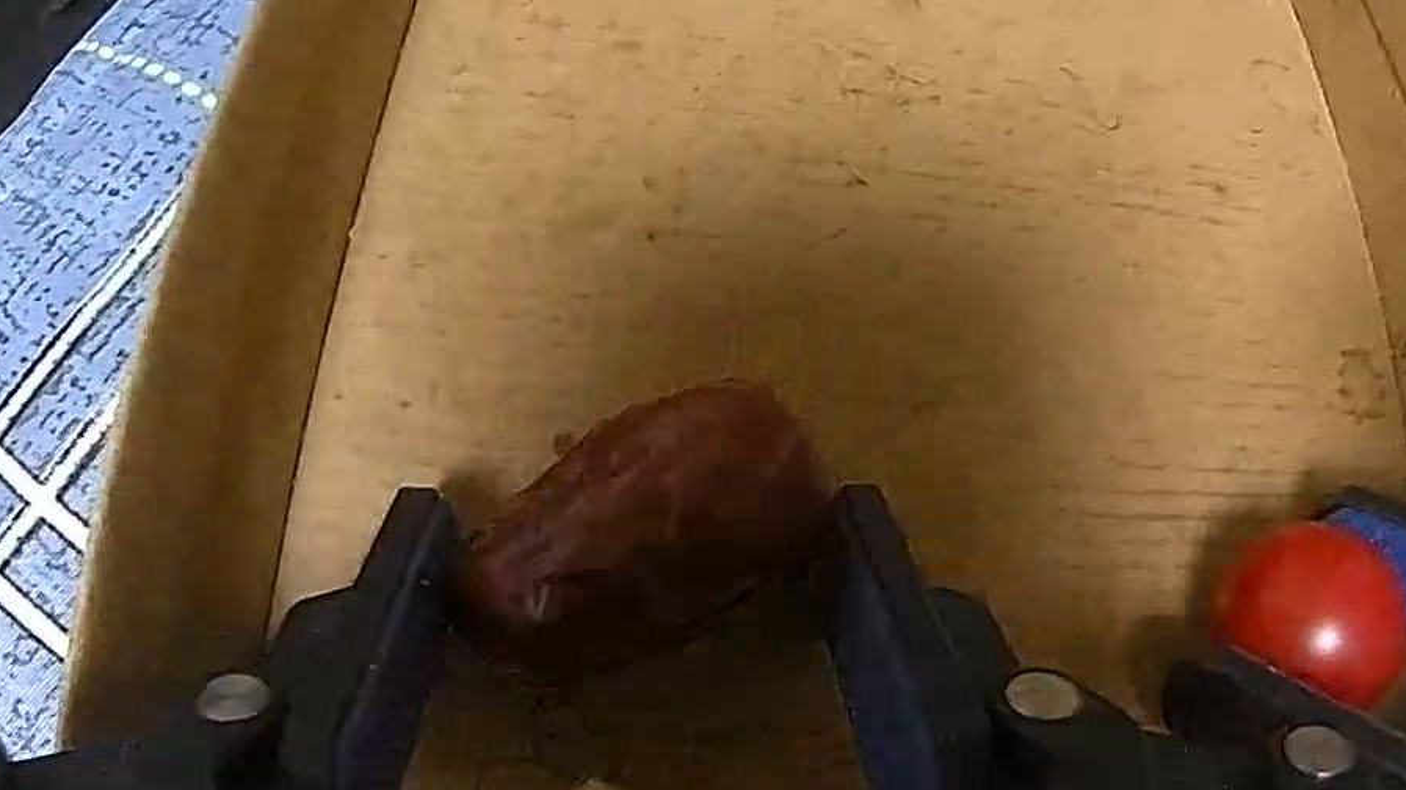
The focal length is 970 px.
> Can you tell me whether the tomato at [1314, 604] or the cardboard tray is closer to the camera? Reply in plain English.
The tomato, it seems.
> Grasp planning: width of the dark brown fruit at [696, 497] in inches? A rough figure will do. Reply in plain English.
Around 1 inch, I'd say.
> The length of the dark brown fruit at [696, 497] is what in inches? A rough figure will do. Reply in plain English.
2 inches.
